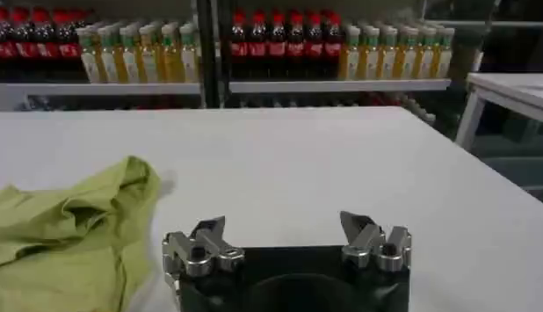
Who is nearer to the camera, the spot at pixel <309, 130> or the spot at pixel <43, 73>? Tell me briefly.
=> The spot at pixel <309, 130>, by the look of it.
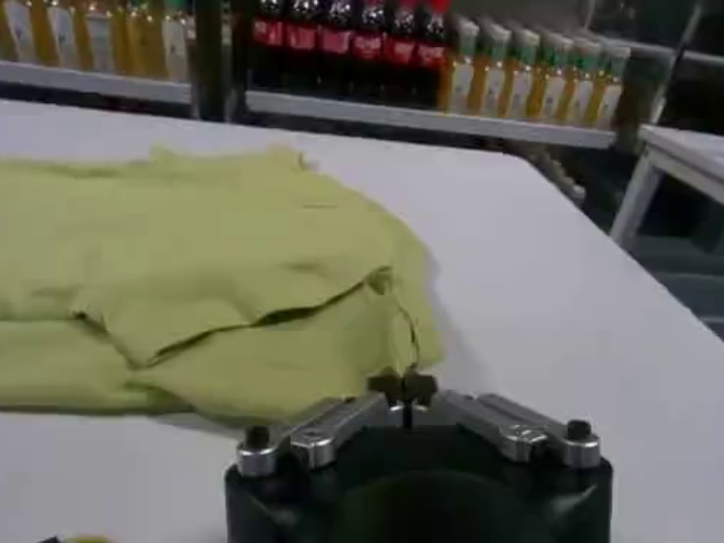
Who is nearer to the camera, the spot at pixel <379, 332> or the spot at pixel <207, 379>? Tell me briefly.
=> The spot at pixel <207, 379>, by the look of it.
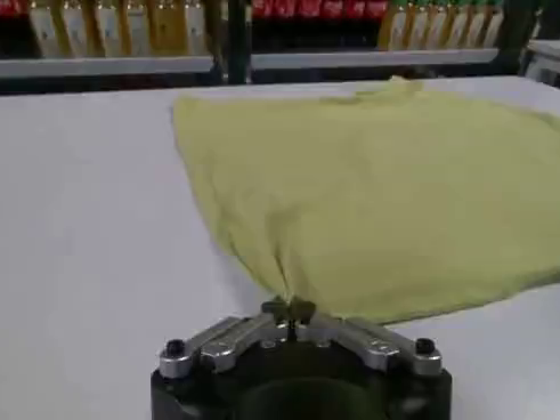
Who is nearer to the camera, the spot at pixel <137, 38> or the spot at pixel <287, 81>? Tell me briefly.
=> The spot at pixel <137, 38>, by the look of it.
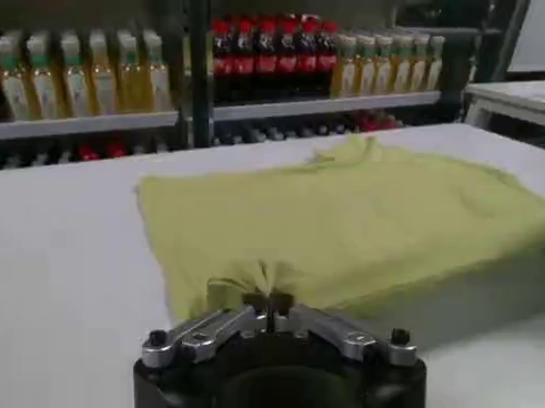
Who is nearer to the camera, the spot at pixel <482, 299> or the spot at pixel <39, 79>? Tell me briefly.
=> The spot at pixel <482, 299>, by the look of it.
